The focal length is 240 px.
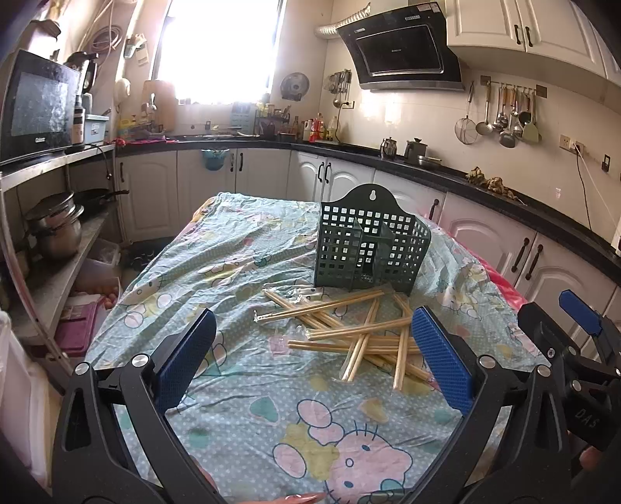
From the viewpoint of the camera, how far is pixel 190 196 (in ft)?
4.694

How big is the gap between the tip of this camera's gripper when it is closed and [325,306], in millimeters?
207

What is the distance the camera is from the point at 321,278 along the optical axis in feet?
1.240

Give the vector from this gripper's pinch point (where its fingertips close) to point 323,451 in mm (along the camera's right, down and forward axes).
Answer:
(12, 143, 20)

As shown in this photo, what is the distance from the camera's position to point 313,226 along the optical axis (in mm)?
615

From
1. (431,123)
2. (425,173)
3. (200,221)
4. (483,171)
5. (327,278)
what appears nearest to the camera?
(327,278)

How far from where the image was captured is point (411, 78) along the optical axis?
1.191 metres

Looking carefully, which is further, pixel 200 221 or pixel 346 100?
pixel 346 100

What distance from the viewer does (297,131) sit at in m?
2.060

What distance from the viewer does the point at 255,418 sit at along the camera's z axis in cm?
17.5

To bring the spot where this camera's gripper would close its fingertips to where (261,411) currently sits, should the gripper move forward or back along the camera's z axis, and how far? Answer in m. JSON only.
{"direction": "forward", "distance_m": 0.052}

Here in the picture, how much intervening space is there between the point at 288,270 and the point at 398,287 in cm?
19.4

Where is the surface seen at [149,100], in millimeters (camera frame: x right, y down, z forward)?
(-1124, -1028, 1156)

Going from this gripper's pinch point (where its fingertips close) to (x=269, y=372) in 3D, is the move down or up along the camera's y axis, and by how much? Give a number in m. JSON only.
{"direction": "down", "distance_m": 0.099}

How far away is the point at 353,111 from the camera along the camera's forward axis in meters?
1.832

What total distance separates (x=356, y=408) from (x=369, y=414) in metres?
0.015

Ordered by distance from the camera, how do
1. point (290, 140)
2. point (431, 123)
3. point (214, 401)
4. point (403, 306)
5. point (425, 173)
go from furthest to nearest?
point (290, 140)
point (431, 123)
point (425, 173)
point (403, 306)
point (214, 401)

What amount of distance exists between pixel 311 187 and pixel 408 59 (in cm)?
113.1

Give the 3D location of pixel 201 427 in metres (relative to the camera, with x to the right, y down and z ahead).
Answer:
(-0.098, 0.163, 0.153)

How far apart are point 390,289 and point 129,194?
61.76 inches

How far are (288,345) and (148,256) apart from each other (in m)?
1.488

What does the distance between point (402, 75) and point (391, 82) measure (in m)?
0.130

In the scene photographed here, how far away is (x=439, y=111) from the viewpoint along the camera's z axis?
118.6 centimetres

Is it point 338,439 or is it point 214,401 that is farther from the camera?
point 214,401

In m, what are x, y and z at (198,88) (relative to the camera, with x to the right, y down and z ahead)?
(-0.967, -1.371, 1.566)

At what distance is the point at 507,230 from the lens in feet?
1.980

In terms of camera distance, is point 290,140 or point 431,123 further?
point 290,140
